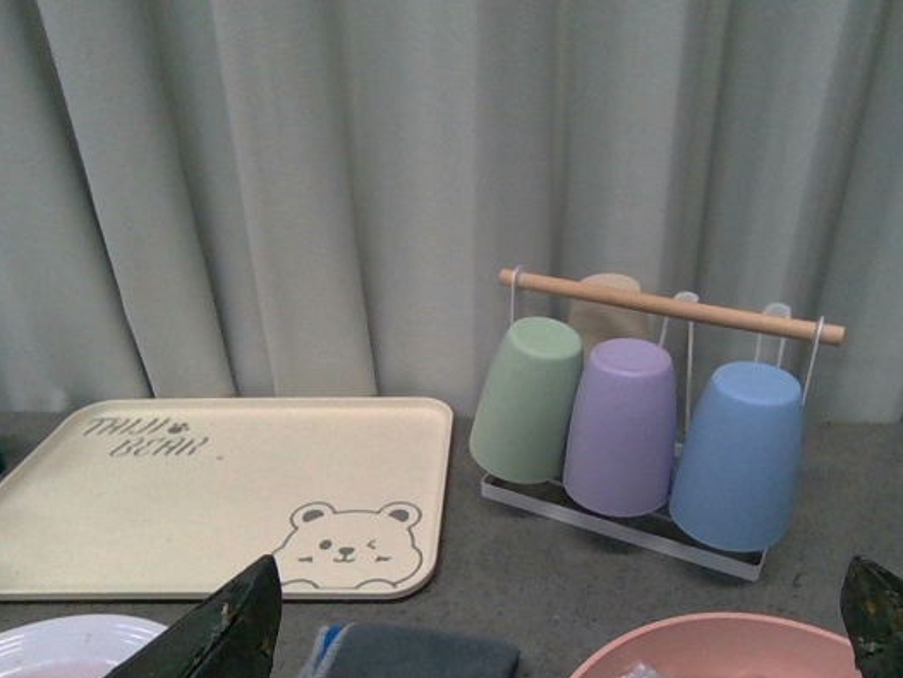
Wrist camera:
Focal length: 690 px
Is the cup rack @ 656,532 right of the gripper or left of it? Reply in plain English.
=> Right.
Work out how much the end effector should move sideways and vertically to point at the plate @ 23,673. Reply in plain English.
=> 28.6 cm to the left and 26.1 cm down, roughly.
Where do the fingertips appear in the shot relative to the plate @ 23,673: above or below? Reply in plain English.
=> In the shot, the fingertips are above the plate @ 23,673.
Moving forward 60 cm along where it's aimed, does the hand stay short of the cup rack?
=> Nope
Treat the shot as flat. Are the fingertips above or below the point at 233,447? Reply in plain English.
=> In the shot, the fingertips are below the point at 233,447.
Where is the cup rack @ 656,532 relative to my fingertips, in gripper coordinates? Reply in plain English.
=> The hand-frame displacement from the fingertips to the cup rack @ 656,532 is 11.3 cm to the right, 25.6 cm down and 32.1 cm forward.
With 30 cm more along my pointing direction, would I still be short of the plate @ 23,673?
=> Nope
